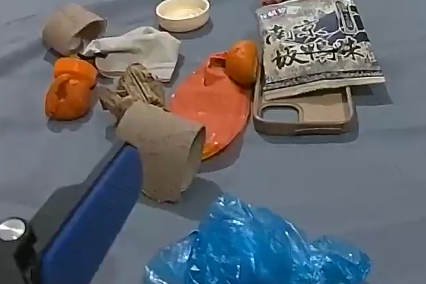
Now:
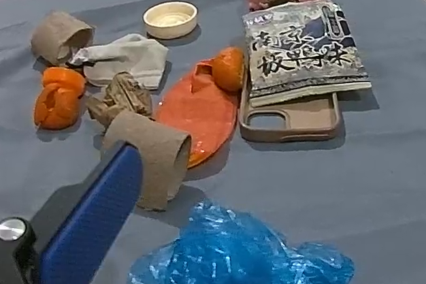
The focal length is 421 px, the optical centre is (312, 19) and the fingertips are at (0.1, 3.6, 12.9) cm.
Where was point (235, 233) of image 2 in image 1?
[259, 231]
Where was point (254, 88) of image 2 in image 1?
[268, 81]
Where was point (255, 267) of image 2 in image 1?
[278, 266]
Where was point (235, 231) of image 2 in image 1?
[258, 230]
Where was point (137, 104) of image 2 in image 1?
[150, 95]
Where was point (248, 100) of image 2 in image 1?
[262, 93]
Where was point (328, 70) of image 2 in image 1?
[342, 64]
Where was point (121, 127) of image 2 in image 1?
[134, 119]
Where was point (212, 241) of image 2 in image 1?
[237, 241]
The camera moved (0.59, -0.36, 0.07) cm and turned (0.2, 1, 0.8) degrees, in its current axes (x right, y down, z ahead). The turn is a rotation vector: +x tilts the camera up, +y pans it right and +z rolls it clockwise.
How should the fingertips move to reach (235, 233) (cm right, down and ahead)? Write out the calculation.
Same point in image 1: (259, 231)
Lens distortion: too large to triangulate
Estimated depth ~ 15.4 cm
Right of the camera ~ -3.1 cm
Down from the camera ~ 8.8 cm
Offset = (right, down, depth) - fingertips = (-3.1, 8.8, 15.4) - (0.1, 3.6, 12.9) = (-3.2, 5.2, 2.5) cm
Would the fingertips close on that exact spot? no
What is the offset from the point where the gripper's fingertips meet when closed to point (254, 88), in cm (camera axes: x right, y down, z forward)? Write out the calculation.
Same point in image 1: (268, 81)
Lens distortion: small
Without the rotation = (268, 81) rotated by (-0.2, -1, -0.8) degrees = (261, 83)
Disparity in x = 261 - 254 = 7 px, too small to triangulate
Estimated depth ~ 33.3 cm
Right of the camera = (x - centre x) * depth / focal length = (254 - 312) * 33.3 / 421 = -4.6 cm
Down from the camera = (y - centre y) * depth / focal length = (88 - 19) * 33.3 / 421 = 5.5 cm
Offset = (right, down, depth) - fingertips = (-4.6, 5.5, 33.3) - (0.1, 3.6, 12.9) = (-4.7, 1.9, 20.4) cm
Would the fingertips close on that exact spot? no
